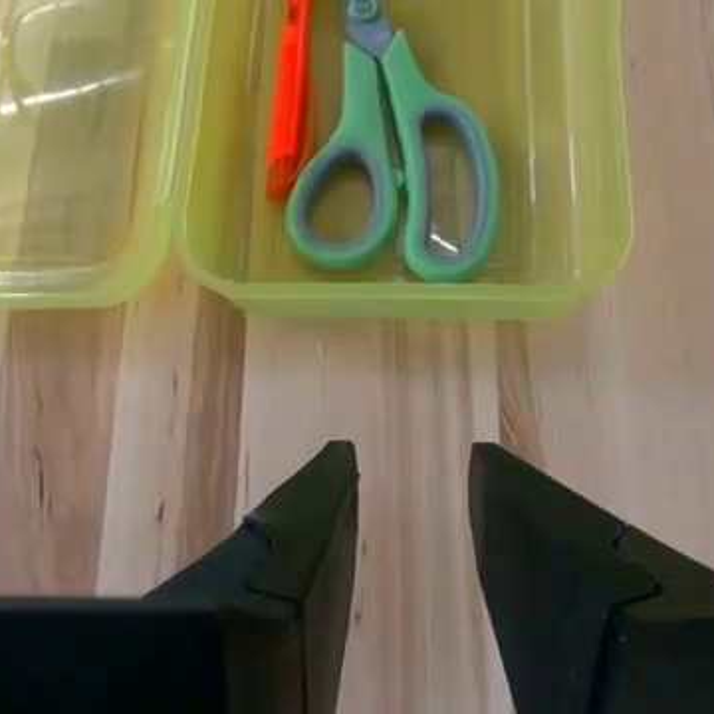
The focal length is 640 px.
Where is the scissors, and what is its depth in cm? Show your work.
Pixel: (381, 66)
Endpoints: (335, 130), (496, 174)
Span in the image = √((496 - 335)² + (174 - 130)²) = 167 px
True span ≈ 6.3 cm
Depth = focal length × true span / span in the image = 640 × 6.3 / 167 = 24.1 cm
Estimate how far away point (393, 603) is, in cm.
21.5
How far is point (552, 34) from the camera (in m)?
0.262
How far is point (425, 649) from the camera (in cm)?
21.1
